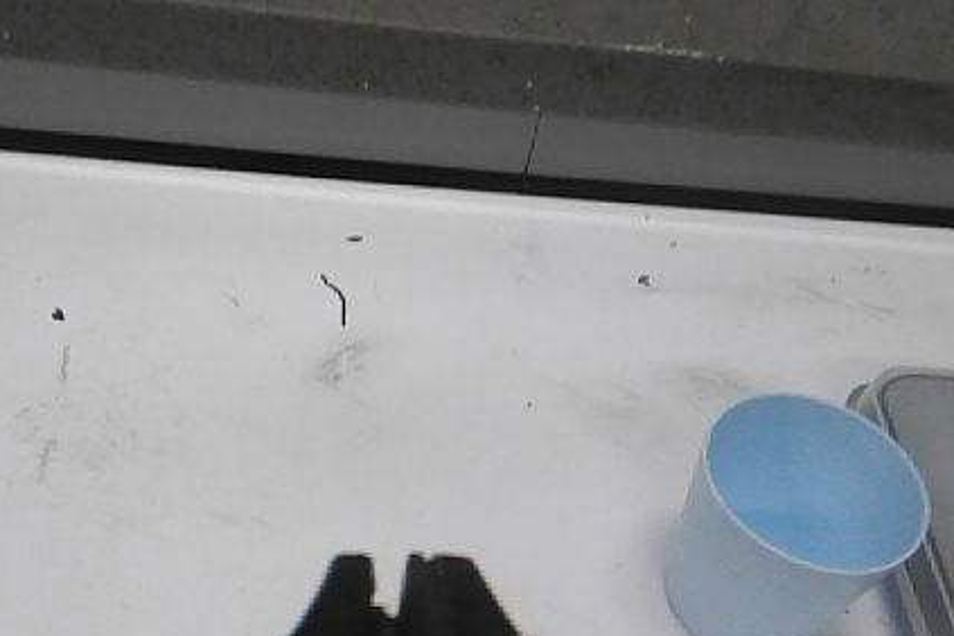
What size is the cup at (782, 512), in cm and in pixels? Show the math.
Real span ~ 9.9 cm
Opposite edges: (673, 605), (880, 431)
Span in the image = sqrt((880 - 673)**2 + (605 - 431)**2) = 270 px
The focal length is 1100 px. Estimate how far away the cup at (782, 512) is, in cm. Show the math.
Distance = focal length * real span / span in the image = 1100 * 9.9 / 270 = 40.3 cm
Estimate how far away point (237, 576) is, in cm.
41.9
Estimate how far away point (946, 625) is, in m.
0.404
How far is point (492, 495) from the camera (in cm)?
45.9
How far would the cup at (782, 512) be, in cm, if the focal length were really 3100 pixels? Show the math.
Distance = focal length * real span / span in the image = 3100 * 9.9 / 270 = 113.7 cm
